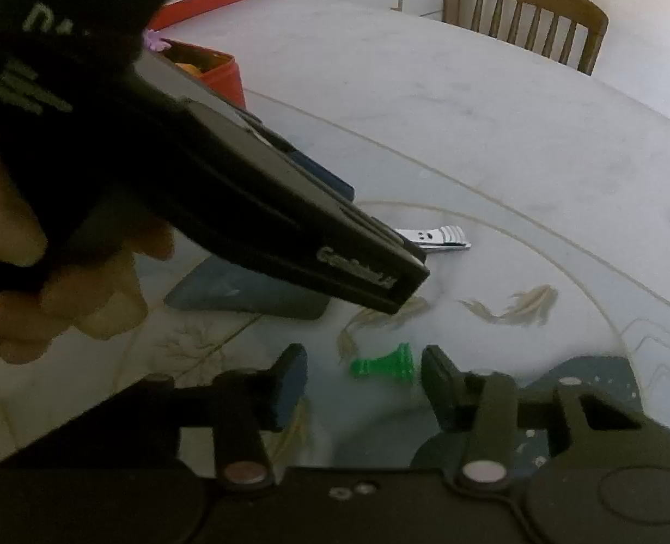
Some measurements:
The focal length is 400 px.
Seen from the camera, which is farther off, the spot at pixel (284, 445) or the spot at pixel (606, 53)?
The spot at pixel (606, 53)
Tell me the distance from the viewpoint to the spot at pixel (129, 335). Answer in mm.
~185 millimeters
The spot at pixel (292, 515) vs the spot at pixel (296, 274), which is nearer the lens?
The spot at pixel (292, 515)
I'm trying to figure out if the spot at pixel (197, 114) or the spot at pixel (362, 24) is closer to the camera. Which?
The spot at pixel (197, 114)
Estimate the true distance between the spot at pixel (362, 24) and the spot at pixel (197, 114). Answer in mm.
~489 millimeters
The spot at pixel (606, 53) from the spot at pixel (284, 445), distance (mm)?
~1136 millimeters
